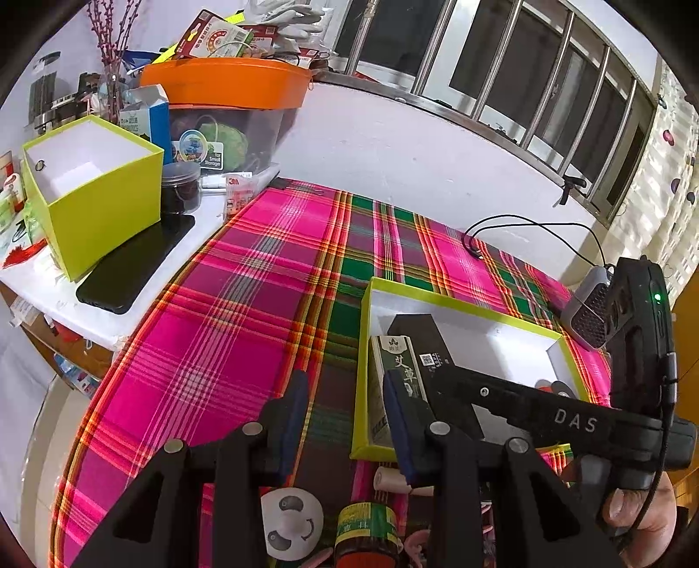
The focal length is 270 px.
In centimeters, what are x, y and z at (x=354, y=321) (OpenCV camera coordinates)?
(0.7, 1.4, 24.2)

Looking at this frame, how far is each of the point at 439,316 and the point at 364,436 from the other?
162 millimetres

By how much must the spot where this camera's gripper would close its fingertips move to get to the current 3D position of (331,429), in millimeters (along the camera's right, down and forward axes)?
(-10, 48, 38)

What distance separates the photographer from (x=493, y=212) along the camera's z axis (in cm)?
55.1

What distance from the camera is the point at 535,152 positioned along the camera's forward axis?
1.599 feet

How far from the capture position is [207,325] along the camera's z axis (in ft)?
0.644

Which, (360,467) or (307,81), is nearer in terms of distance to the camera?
(360,467)

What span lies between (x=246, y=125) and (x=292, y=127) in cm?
18.7

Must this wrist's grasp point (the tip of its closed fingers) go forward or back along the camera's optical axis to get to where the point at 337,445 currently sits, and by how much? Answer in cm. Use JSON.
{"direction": "forward", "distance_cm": 3.1}

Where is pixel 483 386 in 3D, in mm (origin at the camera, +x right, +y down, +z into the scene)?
(77, 44, 131)

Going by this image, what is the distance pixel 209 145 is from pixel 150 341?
33.0 cm

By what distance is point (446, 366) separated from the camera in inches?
6.18

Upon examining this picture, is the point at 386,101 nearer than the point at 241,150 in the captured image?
No

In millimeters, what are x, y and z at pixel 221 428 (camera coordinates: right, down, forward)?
(-81, 79, 147)

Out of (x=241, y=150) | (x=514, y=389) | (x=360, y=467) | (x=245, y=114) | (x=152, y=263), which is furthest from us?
(x=241, y=150)

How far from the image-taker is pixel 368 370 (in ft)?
0.565

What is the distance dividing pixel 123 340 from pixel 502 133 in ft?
2.472

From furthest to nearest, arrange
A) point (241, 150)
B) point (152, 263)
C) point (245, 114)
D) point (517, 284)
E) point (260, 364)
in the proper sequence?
point (517, 284)
point (241, 150)
point (245, 114)
point (152, 263)
point (260, 364)

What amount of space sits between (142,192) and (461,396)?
346 millimetres

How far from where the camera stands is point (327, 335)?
0.733 feet

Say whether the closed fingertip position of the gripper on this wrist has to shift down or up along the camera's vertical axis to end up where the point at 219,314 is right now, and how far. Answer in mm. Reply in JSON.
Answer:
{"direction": "up", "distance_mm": 28}

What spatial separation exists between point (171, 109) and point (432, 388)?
1.636 ft

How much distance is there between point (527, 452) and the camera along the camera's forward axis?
58 millimetres

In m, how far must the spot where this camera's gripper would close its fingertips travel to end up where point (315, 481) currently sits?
0.077

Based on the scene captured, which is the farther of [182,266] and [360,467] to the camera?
[182,266]

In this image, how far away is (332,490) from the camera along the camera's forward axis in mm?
138

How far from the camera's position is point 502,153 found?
454 millimetres
